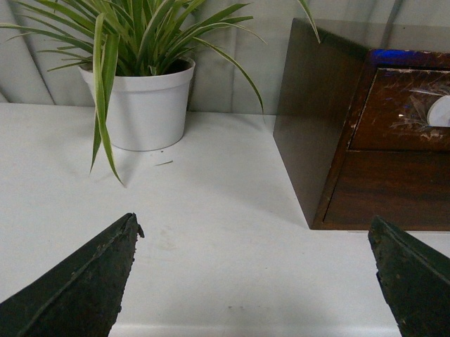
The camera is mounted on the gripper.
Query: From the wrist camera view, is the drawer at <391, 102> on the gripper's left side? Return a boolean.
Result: false
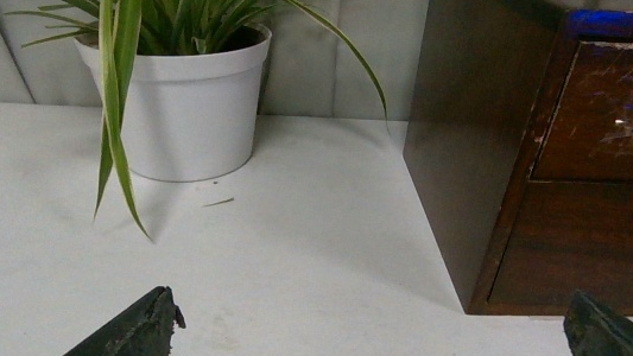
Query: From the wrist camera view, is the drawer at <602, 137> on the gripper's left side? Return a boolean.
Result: false
